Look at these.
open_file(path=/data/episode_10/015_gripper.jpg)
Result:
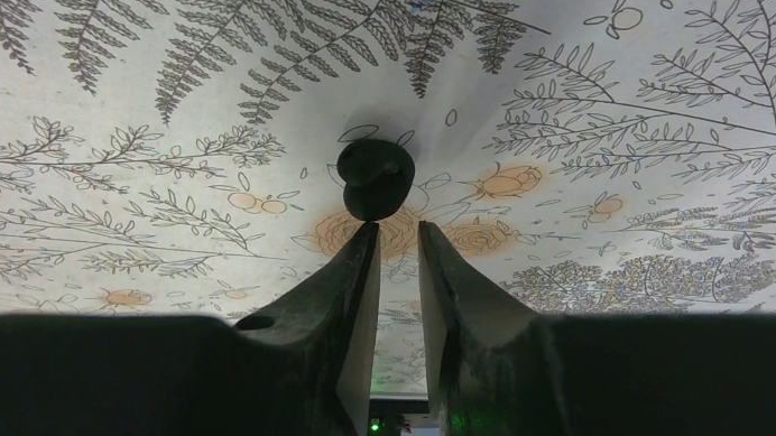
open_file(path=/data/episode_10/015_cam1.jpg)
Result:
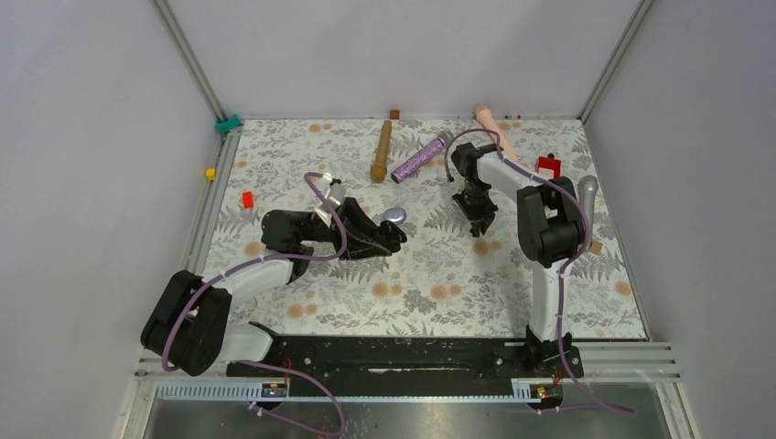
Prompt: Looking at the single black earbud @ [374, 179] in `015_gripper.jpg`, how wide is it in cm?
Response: 2.1 centimeters.

